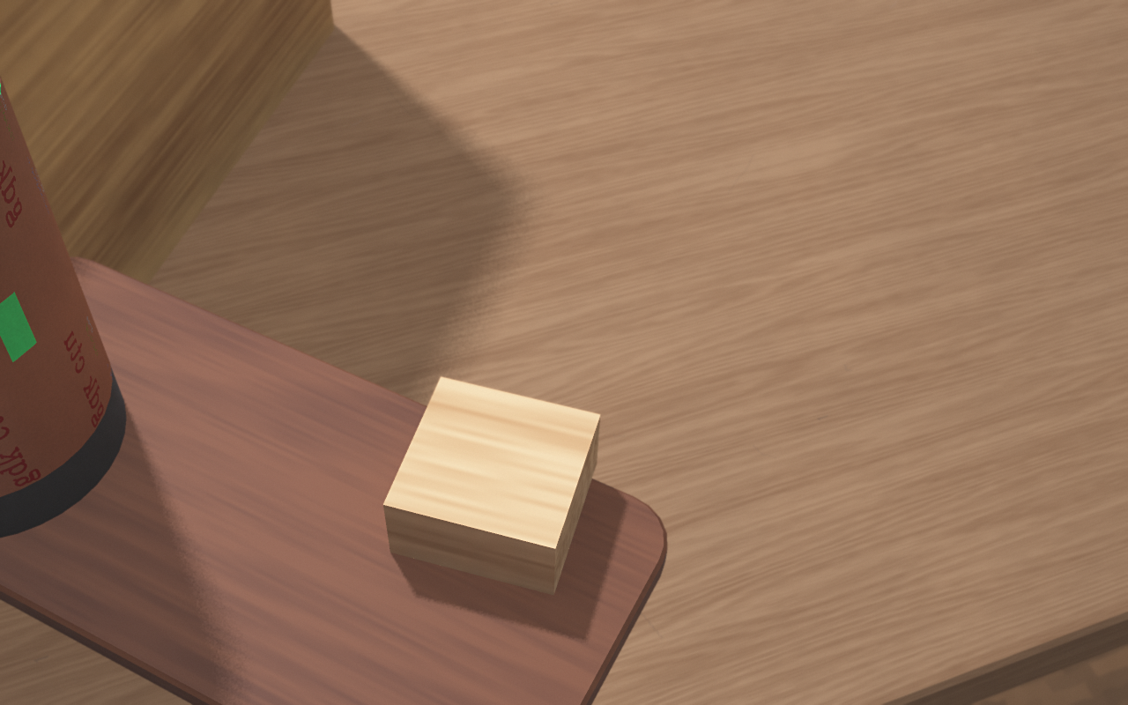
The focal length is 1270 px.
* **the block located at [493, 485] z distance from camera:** 11.3 in
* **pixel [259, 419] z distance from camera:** 12.7 in
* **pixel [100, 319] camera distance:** 13.5 in
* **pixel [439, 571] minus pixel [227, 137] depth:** -11.3 in
